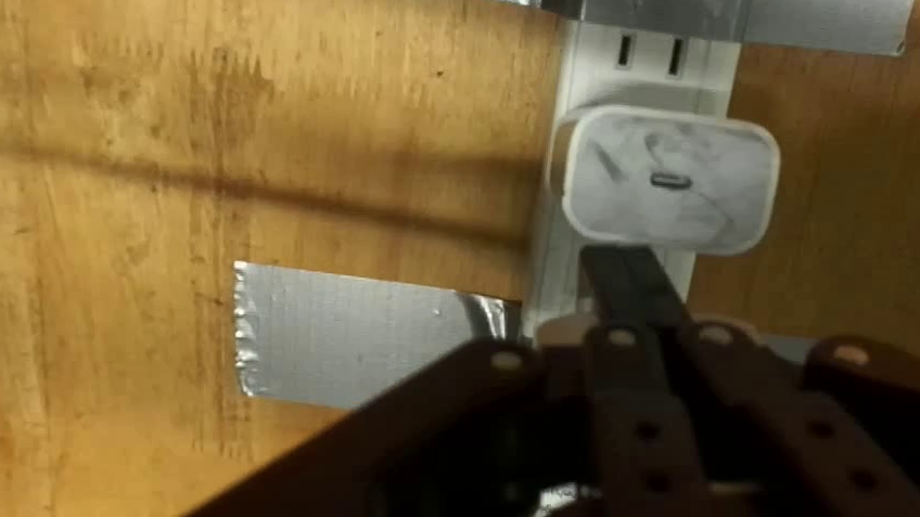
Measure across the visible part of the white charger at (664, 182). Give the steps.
Physical span ≈ 2.8 cm
Endpoints: (655, 248), (674, 112)
Apparent span = √((674 − 655)² + (248 − 112)²) = 137 px
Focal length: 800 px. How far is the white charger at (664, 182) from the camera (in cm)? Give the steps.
Depth = focal length × physical span / apparent span = 800 × 2.8 / 137 = 16.4 cm
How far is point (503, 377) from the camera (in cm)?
11.4
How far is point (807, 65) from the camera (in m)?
0.222
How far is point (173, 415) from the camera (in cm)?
27.1
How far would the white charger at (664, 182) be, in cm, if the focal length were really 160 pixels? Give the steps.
Depth = focal length × physical span / apparent span = 160 × 2.8 / 137 = 3.3 cm
